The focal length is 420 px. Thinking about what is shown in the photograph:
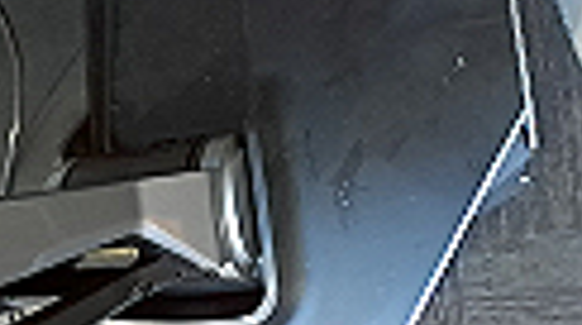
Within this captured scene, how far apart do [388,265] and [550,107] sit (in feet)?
1.382

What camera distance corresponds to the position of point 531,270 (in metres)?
0.660

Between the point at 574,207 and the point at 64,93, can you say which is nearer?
the point at 64,93

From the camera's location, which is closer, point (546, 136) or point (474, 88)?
point (474, 88)

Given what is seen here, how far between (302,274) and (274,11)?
0.859ft

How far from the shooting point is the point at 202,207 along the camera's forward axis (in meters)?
0.308

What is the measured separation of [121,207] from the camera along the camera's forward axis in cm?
23.4

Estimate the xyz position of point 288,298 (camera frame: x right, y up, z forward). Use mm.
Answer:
(-3, -132, 400)

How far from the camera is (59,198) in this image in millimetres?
188

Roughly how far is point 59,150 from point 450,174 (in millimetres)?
417

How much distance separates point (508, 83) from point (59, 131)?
18.23 inches

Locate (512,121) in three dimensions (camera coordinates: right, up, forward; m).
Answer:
(0.187, 0.034, 0.380)

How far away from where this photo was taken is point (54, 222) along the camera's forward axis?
184mm

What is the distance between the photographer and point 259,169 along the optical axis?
38.0cm

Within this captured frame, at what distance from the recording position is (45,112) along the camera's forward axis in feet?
1.536

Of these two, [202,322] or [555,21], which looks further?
[555,21]

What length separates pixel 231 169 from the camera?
0.345 meters

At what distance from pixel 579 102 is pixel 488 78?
0.349m

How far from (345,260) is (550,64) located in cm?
46.9

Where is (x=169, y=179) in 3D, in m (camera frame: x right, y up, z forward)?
(-0.083, -0.011, 0.277)

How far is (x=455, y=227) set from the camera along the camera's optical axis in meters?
0.381
